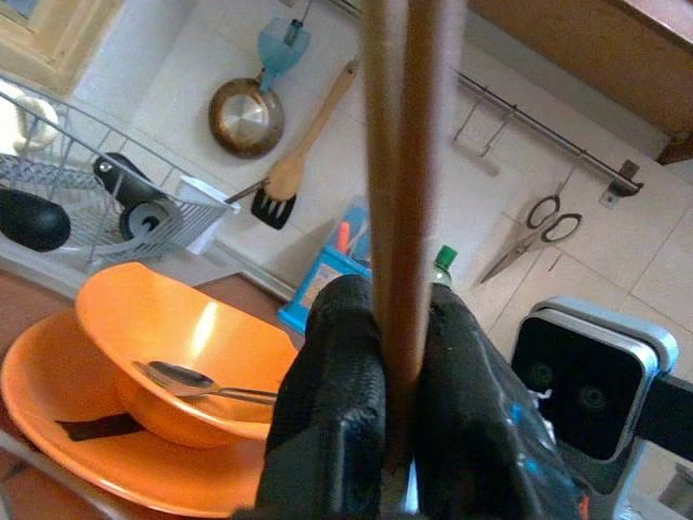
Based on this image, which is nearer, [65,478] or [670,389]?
[670,389]

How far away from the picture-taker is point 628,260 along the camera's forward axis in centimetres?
78.0

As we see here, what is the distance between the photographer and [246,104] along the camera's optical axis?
73.1 cm

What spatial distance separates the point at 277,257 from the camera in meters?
0.811

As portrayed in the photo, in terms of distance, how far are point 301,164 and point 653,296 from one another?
0.678 m

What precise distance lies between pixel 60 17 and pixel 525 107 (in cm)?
71.8

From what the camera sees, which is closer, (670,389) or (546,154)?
(670,389)

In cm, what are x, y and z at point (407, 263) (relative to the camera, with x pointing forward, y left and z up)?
(6.2, -0.8, 0.0)

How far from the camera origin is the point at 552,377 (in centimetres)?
15.8

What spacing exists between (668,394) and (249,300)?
591mm

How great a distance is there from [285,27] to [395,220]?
776 mm

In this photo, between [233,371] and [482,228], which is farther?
[482,228]

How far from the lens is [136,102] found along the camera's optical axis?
763 mm

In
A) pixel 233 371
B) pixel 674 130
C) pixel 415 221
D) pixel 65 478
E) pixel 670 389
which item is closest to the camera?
pixel 415 221

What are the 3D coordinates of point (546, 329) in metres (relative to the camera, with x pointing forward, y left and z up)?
(0.157, -0.071, -0.023)

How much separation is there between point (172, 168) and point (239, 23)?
0.289 m

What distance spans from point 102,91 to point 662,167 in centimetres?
95.2

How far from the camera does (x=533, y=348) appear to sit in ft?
0.527

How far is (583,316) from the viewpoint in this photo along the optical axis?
16.0 cm

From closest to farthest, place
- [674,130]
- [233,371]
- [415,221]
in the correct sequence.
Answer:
[415,221] < [233,371] < [674,130]

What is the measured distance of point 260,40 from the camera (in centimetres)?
71.4

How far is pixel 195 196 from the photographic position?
652 millimetres

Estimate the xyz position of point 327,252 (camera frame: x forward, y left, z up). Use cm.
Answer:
(67.6, 3.5, 1.8)
